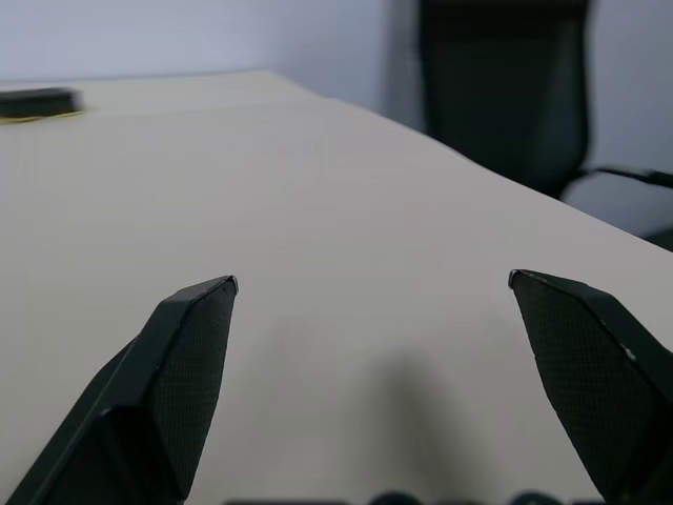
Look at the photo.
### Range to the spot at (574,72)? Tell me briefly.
It's 803 mm away.

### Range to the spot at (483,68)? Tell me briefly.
It's 792 mm away.

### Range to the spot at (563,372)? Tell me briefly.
It's 81 mm away.

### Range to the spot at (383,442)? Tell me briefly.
It's 113 mm away.

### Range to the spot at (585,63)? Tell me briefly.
It's 807 mm away.

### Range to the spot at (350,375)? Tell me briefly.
It's 132 mm away.

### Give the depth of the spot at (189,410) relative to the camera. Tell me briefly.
The depth is 72 mm.

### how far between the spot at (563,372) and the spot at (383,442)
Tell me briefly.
My estimate is 53 mm.

